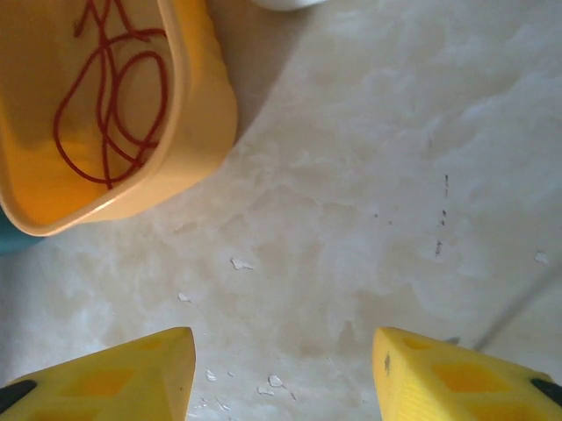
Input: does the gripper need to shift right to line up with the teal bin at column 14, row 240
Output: no
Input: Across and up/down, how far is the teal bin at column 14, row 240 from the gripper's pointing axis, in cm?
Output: In the tool frame, pointing the fingers straight at the teal bin at column 14, row 240 calls for a shift of 20.9 cm to the left and 6.3 cm down.
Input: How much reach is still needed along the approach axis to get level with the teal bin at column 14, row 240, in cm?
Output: In the gripper's forward direction, the gap from the tips to the teal bin at column 14, row 240 measures 16.5 cm.
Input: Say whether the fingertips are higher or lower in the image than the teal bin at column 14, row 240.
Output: The fingertips are lower in the image.
